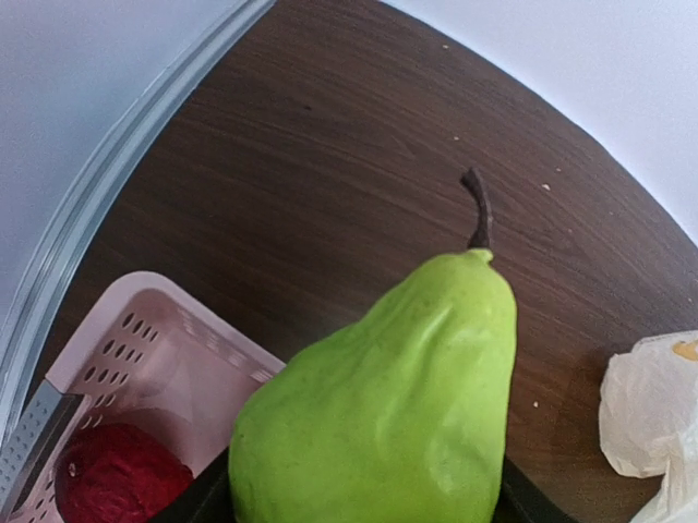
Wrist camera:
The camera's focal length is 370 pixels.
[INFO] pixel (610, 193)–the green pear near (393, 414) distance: 21.0in
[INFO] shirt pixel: not in frame
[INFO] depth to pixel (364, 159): 11.4in
